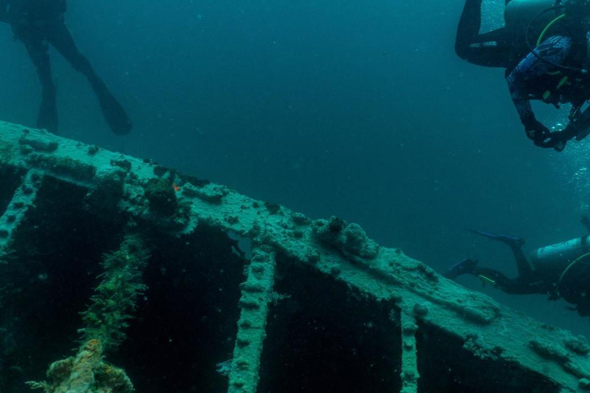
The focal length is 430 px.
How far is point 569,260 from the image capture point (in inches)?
237

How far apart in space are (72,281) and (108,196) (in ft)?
3.10

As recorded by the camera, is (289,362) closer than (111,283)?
No

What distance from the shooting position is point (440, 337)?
2.93m

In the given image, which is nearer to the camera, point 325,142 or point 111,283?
point 111,283

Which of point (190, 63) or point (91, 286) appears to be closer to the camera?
point (91, 286)

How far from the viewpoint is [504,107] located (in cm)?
5187

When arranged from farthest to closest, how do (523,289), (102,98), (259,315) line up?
(102,98), (523,289), (259,315)

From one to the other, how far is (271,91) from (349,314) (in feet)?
129

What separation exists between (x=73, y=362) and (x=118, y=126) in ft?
31.8

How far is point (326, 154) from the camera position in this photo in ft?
105

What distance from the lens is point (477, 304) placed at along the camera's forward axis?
3.12 metres

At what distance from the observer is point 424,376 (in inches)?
128

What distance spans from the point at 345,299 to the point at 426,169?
3183cm

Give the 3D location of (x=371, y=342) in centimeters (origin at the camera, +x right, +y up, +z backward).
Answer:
(59, -111, -330)

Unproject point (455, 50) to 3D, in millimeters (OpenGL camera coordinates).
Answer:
(2374, 2141, -6082)

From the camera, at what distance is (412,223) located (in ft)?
90.8

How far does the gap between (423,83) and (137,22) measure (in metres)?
39.6

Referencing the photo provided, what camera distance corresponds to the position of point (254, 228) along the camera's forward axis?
10.7 feet

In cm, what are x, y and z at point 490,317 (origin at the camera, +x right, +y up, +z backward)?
(142, -87, -303)

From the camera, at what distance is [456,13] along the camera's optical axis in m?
74.9

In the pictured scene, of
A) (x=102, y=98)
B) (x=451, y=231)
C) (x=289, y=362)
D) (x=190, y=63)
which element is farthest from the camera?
(x=190, y=63)

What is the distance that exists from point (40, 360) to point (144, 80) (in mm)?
43778
